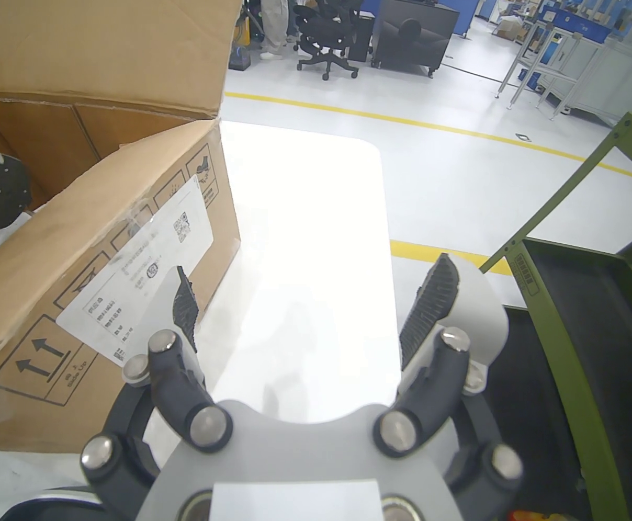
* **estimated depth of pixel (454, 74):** 9.6 feet
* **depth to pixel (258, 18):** 8.1 feet
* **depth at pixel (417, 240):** 4.1 feet
